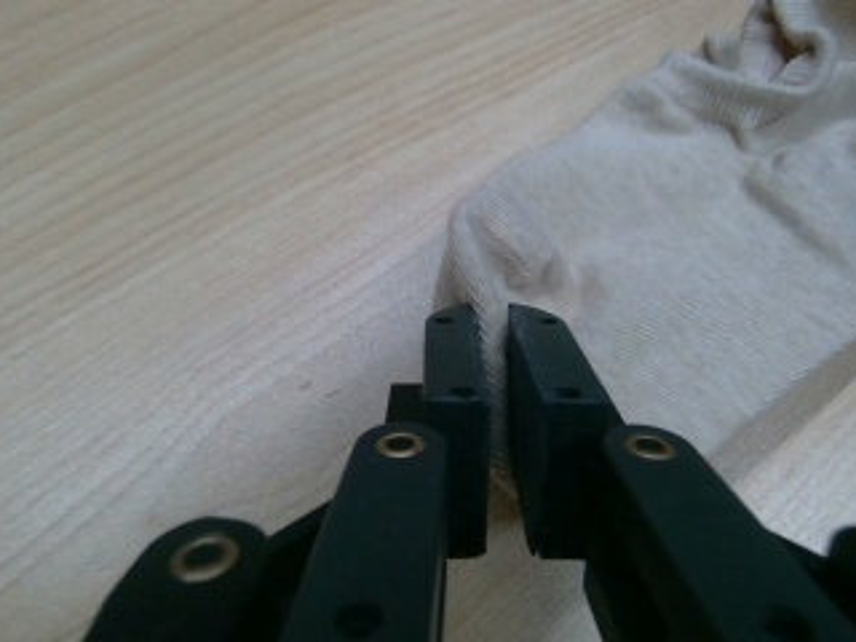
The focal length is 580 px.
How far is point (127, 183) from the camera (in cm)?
15.1
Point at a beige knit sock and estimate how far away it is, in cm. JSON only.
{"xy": [723, 228], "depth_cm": 13.0}
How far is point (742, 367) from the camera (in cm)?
10.6
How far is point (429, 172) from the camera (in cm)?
15.8
